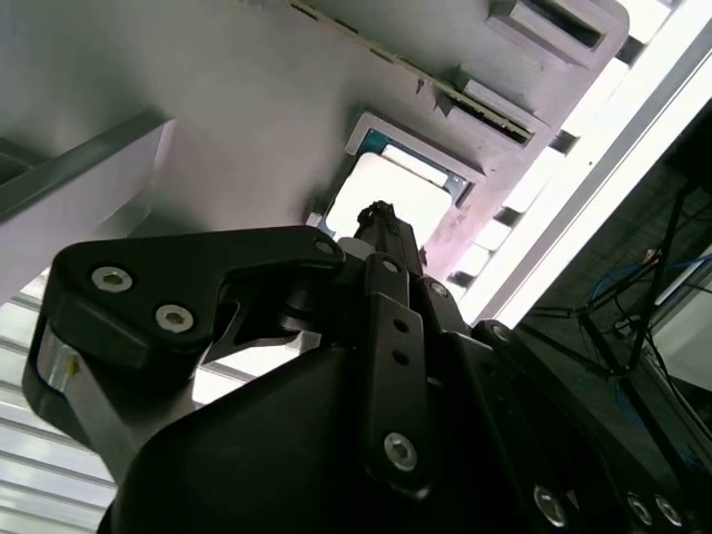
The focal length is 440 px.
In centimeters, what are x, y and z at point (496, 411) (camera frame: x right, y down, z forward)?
(2.7, 2.8, 8.2)

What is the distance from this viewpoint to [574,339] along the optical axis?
1.245 meters

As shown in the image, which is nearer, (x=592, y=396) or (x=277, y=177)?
(x=277, y=177)

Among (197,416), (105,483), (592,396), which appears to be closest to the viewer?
(197,416)

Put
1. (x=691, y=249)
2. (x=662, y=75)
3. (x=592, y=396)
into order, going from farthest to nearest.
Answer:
(x=592, y=396) > (x=691, y=249) > (x=662, y=75)

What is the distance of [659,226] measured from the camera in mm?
1111

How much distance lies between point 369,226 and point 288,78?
68 millimetres

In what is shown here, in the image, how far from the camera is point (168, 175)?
195 millimetres

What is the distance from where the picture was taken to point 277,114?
180 mm

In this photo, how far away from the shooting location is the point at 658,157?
0.189m

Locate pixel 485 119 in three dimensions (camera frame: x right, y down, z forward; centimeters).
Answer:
(4.7, -5.1, 15.7)

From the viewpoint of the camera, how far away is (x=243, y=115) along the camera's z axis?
18.1 cm

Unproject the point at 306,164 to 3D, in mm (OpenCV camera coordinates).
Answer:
(-21, -43, 191)

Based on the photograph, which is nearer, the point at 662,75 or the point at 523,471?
the point at 523,471

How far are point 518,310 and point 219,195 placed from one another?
0.164 m

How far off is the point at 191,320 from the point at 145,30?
143mm

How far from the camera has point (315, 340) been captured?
11.7 cm

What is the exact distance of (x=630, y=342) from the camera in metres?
1.206

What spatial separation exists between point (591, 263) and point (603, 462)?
123.5 centimetres

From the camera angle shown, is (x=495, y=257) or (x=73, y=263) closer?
(x=73, y=263)

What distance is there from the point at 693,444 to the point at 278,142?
1.159 metres

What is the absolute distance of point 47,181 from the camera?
12.0 cm

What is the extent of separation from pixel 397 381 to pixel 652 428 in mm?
956
